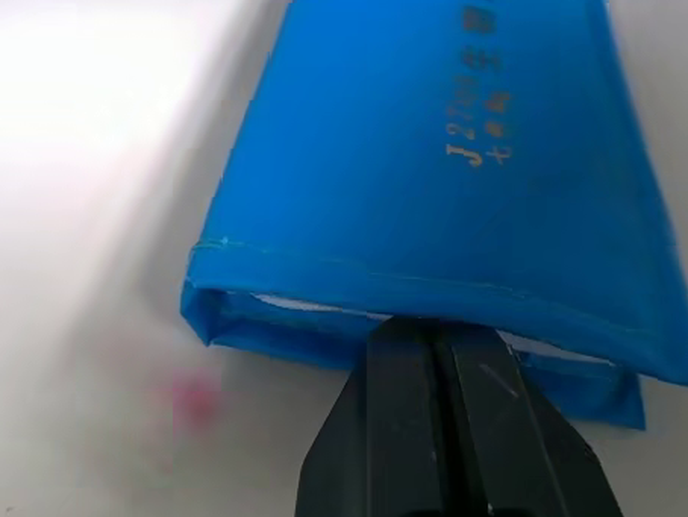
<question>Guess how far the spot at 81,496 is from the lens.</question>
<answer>87 millimetres</answer>
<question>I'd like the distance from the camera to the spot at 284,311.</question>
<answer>101 millimetres</answer>
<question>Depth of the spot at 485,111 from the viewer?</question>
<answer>116 millimetres</answer>
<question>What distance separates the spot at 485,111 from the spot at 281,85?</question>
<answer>40 millimetres</answer>
